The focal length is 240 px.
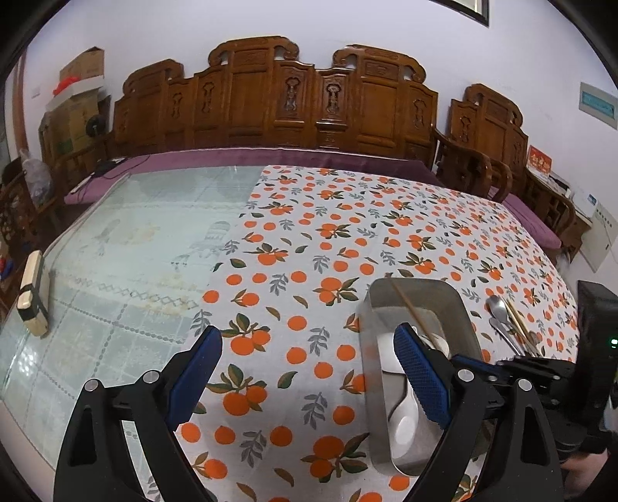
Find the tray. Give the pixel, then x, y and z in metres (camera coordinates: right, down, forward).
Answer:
[371, 386], at (0.060, 0.118, 0.198)

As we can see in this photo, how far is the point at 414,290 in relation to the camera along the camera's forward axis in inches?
10.80

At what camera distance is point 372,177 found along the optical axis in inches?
24.47

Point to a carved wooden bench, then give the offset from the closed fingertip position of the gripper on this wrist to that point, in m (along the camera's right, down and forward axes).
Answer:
(270, 97), offset (-0.201, -0.926, 0.909)

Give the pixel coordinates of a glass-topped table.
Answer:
(135,232)

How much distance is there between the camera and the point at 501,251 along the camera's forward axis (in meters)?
0.419

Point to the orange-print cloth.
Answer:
[328, 232]

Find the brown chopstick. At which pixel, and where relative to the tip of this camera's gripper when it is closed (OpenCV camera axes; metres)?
[413,313], offset (0.137, 0.031, 0.152)

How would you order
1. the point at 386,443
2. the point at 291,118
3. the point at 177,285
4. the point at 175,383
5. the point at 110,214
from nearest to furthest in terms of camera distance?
1. the point at 175,383
2. the point at 386,443
3. the point at 177,285
4. the point at 110,214
5. the point at 291,118

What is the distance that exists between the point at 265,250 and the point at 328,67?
3.957 feet

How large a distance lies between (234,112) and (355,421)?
1407 mm

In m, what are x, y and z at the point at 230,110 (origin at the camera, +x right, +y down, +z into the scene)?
(-0.435, -0.847, 1.073)

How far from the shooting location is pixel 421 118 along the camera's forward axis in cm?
103.8

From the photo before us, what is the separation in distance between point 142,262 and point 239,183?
0.307 meters

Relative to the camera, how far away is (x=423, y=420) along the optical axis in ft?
0.604

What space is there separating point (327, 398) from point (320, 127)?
1.243 m

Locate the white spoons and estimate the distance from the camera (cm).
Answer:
[402, 425], 17.2 cm

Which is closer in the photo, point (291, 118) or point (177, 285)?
point (177, 285)

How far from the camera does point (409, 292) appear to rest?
0.277 m

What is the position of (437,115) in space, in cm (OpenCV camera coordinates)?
(76.3, -87.3, 105.2)

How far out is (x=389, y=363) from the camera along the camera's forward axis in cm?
21.8

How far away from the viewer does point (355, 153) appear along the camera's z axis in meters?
1.163

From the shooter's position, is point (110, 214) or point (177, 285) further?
point (110, 214)
